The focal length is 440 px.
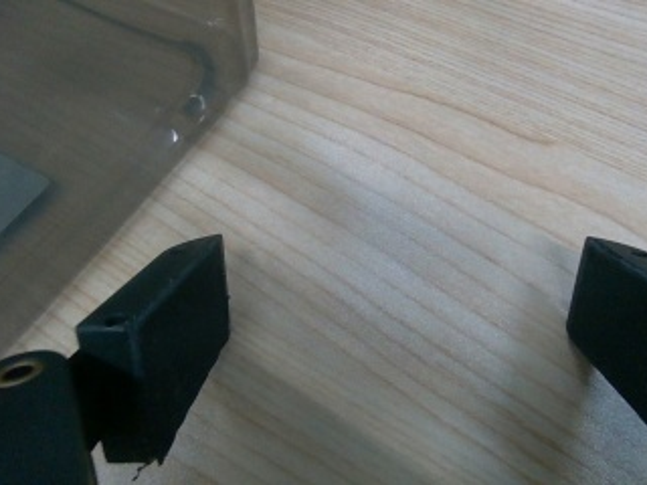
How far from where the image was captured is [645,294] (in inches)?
2.68

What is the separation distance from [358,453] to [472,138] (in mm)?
89

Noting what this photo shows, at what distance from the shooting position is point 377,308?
10.3 centimetres

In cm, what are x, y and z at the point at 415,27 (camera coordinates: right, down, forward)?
(3.2, -7.4, 14.9)

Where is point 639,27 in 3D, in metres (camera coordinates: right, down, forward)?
(0.109, -0.074, 0.143)

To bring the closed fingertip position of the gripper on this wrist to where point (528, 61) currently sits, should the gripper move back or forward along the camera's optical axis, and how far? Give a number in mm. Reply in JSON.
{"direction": "forward", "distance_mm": 27}

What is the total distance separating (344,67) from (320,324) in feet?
0.280

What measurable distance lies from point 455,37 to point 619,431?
4.92 inches

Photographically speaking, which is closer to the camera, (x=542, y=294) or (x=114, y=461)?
(x=114, y=461)

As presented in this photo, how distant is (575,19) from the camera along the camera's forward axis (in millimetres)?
147

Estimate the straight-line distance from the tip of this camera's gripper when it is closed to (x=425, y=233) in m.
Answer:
0.014

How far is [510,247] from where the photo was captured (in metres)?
0.108

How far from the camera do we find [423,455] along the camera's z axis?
0.288ft

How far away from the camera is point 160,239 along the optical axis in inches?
4.57

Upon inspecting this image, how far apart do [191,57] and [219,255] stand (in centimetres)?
8.9

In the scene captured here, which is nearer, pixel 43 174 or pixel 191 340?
pixel 191 340

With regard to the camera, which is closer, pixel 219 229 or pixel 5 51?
pixel 219 229

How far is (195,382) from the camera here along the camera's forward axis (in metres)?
0.079

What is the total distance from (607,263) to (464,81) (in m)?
0.081

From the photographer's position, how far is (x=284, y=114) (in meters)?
0.134

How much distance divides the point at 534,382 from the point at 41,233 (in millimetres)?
127

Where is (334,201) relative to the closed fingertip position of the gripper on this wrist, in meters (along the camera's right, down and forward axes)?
(-0.014, -0.020, 0.007)

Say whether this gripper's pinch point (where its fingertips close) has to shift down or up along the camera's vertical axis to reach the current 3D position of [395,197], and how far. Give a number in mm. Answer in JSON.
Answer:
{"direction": "up", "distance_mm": 21}

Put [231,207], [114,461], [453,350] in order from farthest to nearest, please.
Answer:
[231,207] > [453,350] > [114,461]

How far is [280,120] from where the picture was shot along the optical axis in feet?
0.435

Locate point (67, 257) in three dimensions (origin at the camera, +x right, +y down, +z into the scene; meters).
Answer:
(-0.064, 0.004, 0.115)

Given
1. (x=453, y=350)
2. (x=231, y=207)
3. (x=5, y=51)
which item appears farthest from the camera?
(x=5, y=51)
